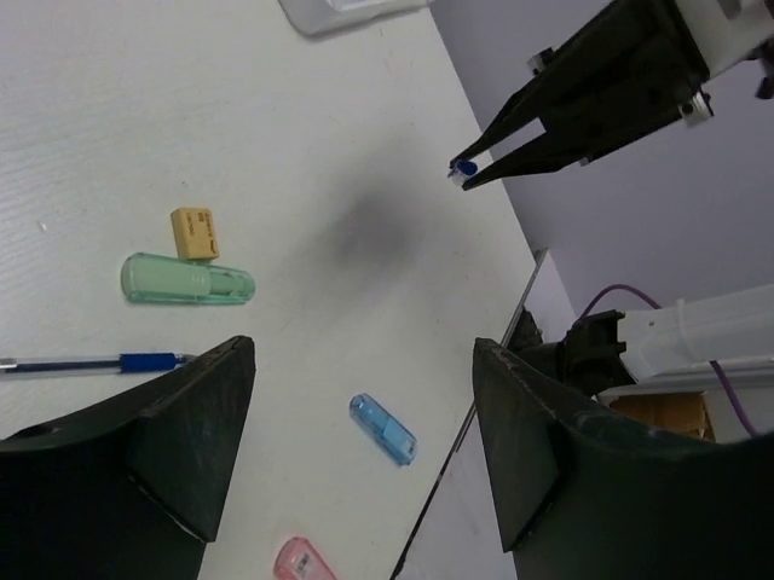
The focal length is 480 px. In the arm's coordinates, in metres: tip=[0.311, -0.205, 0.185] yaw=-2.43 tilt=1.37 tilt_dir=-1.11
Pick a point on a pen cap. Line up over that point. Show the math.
Pen cap: pixel (151, 278)
Spot straight below the gripper: (118, 399)
Offset right in the image ≈ -0.001 m
Offset up in the image ≈ 0.066 m
Image right, in the arm's axes = (cos(yaw), sin(yaw)) = (cos(-2.43), sin(-2.43)) = (-0.757, -0.653)
Image up, in the arm's axes = (-sin(yaw), cos(yaw)) = (0.653, -0.757)
Move = offset right × image right + offset up × image up = -0.001 × (-0.757, -0.653) + 0.066 × (0.653, -0.757) = (0.044, -0.049) m
Goal = tip + move = (0.311, -0.205) + (0.044, -0.049) = (0.355, -0.254) m
Length of the move = √(0.044² + (-0.049)²) = 0.066 m
Lined up already (within 0.02 m)? 0.066 ≥ 0.02, so no
